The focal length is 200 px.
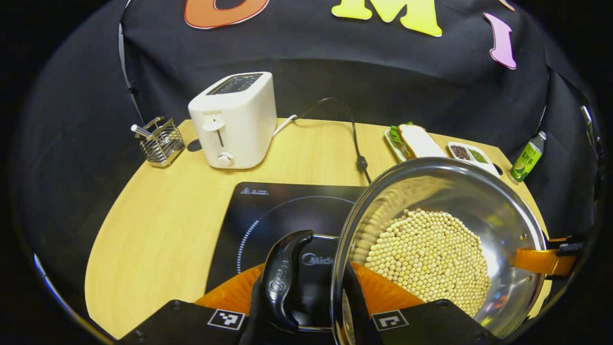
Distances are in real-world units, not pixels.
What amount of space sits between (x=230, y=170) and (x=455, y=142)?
59.1 centimetres

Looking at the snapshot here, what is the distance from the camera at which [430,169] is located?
167 millimetres

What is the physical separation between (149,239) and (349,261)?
1.043ft

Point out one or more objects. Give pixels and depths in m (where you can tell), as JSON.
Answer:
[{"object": "cooktop", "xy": [285, 222], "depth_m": 0.238}, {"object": "beans", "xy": [428, 258], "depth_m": 0.154}, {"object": "wire rack", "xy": [160, 139]}, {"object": "toaster", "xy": [234, 118], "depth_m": 0.286}]

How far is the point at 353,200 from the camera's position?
268mm

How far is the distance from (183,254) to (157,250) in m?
0.054

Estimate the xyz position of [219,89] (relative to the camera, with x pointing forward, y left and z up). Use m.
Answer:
(0.324, 0.165, 0.179)

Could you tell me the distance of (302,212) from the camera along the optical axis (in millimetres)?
250

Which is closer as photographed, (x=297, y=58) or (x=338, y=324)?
(x=338, y=324)

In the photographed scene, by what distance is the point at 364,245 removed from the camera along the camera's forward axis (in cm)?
16.1

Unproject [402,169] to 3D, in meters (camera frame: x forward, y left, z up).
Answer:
(0.161, -0.084, 0.004)

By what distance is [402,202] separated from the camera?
0.612 feet

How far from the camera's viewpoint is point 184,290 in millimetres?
186

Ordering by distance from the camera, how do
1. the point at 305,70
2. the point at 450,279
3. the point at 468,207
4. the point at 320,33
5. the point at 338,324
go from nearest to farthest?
the point at 338,324 < the point at 450,279 < the point at 468,207 < the point at 320,33 < the point at 305,70

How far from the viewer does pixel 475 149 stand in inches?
17.29

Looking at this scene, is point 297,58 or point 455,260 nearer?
point 455,260

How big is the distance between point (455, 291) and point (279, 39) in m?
0.659

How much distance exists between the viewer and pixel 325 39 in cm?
42.2
